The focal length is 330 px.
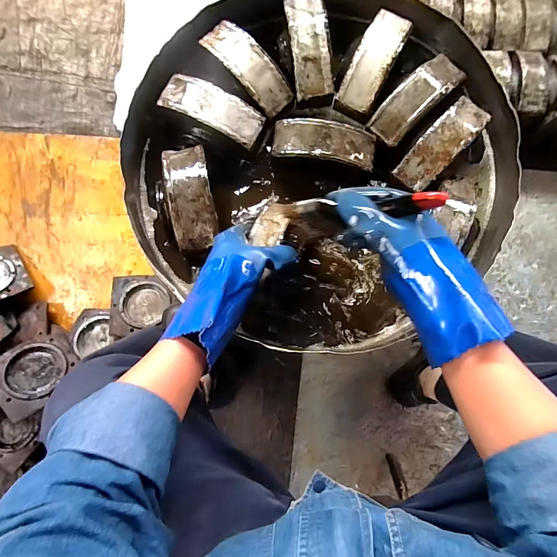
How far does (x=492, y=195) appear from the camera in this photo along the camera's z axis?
0.531m

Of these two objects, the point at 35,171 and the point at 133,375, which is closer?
the point at 133,375

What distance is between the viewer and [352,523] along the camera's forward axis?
0.264 metres

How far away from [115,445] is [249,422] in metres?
0.579

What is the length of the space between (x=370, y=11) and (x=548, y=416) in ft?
2.086

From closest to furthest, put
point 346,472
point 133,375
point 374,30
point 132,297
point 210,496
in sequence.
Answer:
point 133,375 < point 210,496 < point 374,30 < point 346,472 < point 132,297

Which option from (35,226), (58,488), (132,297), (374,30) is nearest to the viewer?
(58,488)

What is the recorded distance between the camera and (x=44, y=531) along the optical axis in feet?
0.736

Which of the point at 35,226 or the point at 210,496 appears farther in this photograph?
the point at 35,226

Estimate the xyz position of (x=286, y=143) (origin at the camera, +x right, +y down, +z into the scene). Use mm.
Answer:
(14, -205, 517)

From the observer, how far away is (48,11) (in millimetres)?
1076

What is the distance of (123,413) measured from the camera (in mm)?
299

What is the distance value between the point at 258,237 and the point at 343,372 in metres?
0.476

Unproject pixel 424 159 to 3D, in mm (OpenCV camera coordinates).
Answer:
(220, -177, 498)

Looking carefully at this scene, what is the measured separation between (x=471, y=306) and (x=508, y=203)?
294 mm

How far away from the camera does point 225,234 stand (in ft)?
1.535

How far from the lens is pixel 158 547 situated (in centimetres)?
27.4

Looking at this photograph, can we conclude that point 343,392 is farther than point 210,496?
Yes

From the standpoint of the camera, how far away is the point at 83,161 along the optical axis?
0.978 metres

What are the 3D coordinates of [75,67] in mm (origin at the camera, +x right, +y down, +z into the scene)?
(-605, -630, 1046)

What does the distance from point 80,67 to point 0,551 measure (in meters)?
1.232

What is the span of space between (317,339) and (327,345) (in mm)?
19

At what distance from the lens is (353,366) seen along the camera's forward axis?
808 millimetres
